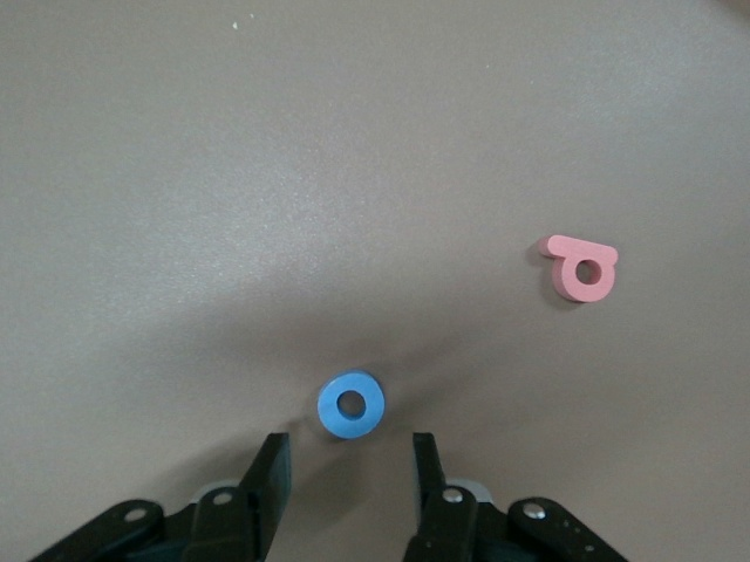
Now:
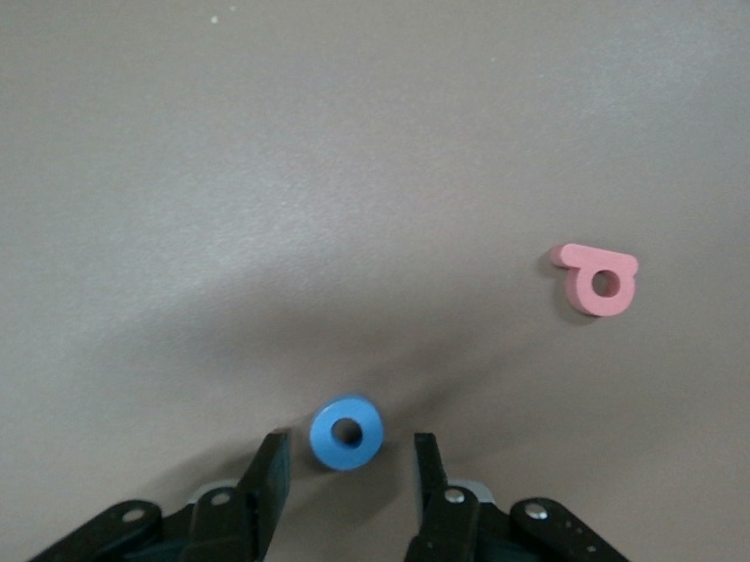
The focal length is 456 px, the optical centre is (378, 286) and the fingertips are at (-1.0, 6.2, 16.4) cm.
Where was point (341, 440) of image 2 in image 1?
[346, 411]
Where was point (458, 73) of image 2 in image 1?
[456, 78]
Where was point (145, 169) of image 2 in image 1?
[170, 160]
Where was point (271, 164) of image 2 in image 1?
[284, 158]
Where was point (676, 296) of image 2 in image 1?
[653, 285]
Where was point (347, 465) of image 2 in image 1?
[352, 434]
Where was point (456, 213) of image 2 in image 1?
[453, 206]
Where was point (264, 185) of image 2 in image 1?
[278, 177]
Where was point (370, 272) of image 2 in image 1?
[374, 258]
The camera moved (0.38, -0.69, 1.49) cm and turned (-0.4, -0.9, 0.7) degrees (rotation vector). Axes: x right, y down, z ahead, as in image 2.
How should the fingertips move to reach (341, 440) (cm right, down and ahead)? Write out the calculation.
In image 1: (346, 411)
Lens distortion: small
Without the rotation = (346, 411) rotated by (0.4, 0.9, -0.7) degrees = (355, 408)
Shift in y = 408 - 440 = -32 px
Pixels from centre = 408 - 286 = 122 px
Depth = (focal length * move down - pixels from centre * move ahead) / shift = (456 * (-0.69) - 122 * 1.49) / (-32) = (-314.64 - 181.78) / (-32) = -496.42 / (-32) = 15.5 cm
Right of the camera = (x - centre x) * depth / focal length = (341 - 378) * 15.5 / 456 = -1.3 cm
Down from the camera = (y - centre y) * depth / focal length = (440 - 286) * 15.5 / 456 = 5.2 cm
Offset = (right, down, depth) - fingertips = (-1.3, 5.2, 15.5) - (-1.0, 6.2, 16.4) = (-0.3, -1.0, -0.9) cm
Is that point where the fingertips would close? maybe
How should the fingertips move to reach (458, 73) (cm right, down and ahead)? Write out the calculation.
In image 1: (456, 78)
Lens distortion: small
Without the rotation = (456, 78) rotated by (0.4, 0.9, -0.7) degrees = (461, 73)
Shift in x = 461 - 458 = 3 px, too small to triangulate
Estimated depth ~ 16.8 cm
Right of the camera = (x - centre x) * depth / focal length = (458 - 378) * 16.8 / 456 = 2.9 cm
Down from the camera = (y - centre y) * depth / focal length = (73 - 286) * 16.8 / 456 = -7.8 cm
Offset = (right, down, depth) - fingertips = (2.9, -7.8, 16.8) - (-1.0, 6.2, 16.4) = (3.9, -14.0, 0.4) cm
Is that point where the fingertips would close? no
